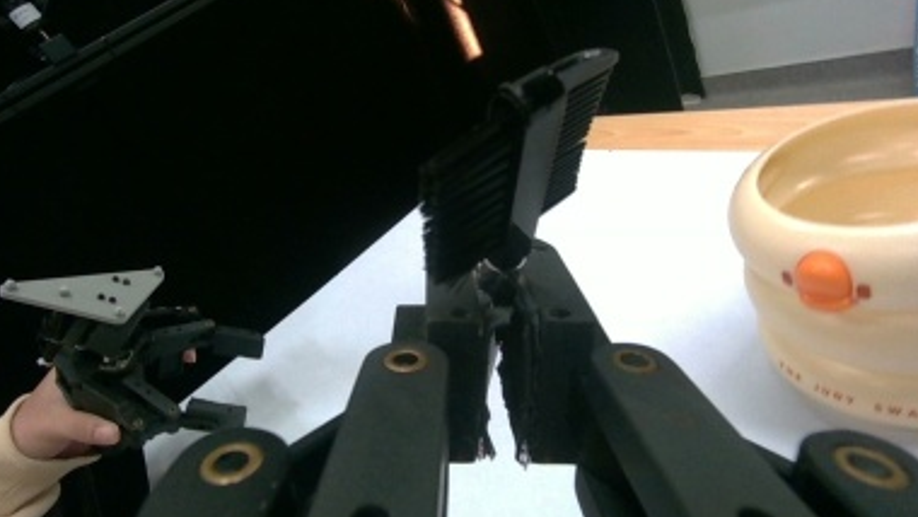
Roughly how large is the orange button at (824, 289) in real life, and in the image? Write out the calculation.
Physical span ≈ 2.0 cm
Endpoints: (824, 252), (824, 310)
Apparent span = 310 - 252 = 58 px
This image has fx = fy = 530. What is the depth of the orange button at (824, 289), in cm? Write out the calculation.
Depth = focal length × physical span / apparent span = 530 × 2.0 / 58 = 18.3 cm
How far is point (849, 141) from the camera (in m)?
0.218
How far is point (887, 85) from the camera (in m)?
1.252
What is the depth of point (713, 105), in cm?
163.7
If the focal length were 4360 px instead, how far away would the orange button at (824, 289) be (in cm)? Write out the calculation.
Depth = focal length × physical span / apparent span = 4360 × 2.0 / 58 = 150.3 cm
